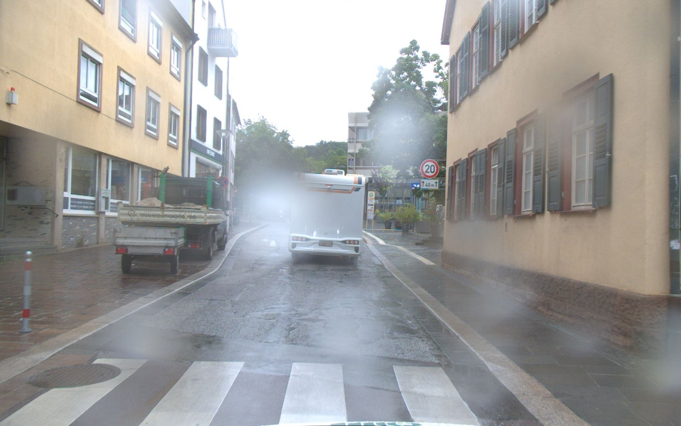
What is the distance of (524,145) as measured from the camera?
10.5 metres

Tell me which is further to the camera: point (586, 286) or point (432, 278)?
point (432, 278)

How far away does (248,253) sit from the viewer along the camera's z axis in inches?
769

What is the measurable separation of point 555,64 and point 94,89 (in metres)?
16.4

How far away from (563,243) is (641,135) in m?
2.42

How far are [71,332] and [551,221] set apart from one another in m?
6.90

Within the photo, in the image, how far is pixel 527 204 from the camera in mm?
10422

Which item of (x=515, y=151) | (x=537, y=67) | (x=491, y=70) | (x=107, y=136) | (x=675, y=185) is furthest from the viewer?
(x=107, y=136)

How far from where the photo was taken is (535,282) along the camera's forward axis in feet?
30.6

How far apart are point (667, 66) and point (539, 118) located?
324cm

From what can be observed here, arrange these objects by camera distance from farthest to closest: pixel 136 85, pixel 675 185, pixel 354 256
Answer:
pixel 136 85, pixel 354 256, pixel 675 185

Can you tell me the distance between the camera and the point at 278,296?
10.3 m

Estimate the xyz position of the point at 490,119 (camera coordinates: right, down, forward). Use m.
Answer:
(3.23, -1.91, 12.80)

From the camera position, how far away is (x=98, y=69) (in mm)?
19802

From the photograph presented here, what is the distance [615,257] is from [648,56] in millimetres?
2224

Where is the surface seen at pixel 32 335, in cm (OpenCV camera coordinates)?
(-352, 135, 642)

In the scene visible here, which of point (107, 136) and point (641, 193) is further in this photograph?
point (107, 136)

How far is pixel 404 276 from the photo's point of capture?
14.5 m

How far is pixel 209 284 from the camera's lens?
1184cm

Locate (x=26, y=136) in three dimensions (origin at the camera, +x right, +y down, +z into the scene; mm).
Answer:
(-9392, -2029, 16817)

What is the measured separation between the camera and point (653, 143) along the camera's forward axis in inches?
243

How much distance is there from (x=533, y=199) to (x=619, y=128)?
10.4ft

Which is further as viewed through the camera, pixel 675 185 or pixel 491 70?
pixel 491 70
